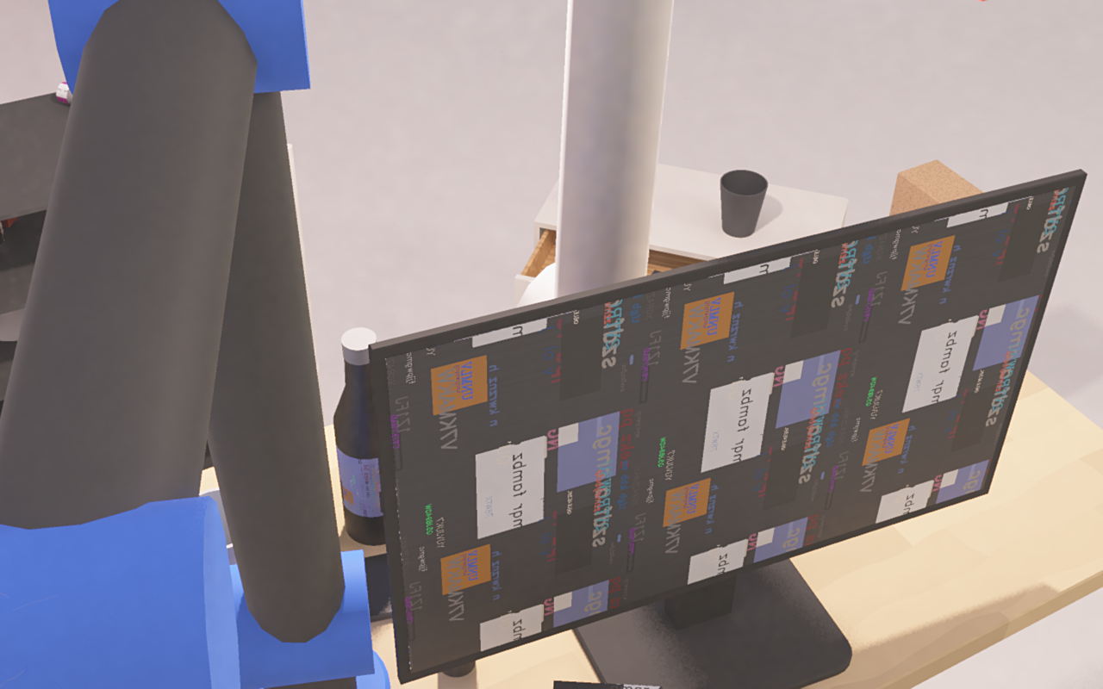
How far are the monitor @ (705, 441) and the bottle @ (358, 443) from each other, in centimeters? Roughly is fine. Approximately 33 cm
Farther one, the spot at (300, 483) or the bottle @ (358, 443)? The bottle @ (358, 443)
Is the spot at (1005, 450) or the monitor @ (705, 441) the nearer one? The monitor @ (705, 441)
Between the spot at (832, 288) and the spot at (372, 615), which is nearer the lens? The spot at (832, 288)
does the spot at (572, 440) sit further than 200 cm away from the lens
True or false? False
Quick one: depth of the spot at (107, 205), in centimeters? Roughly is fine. Approximately 54 cm
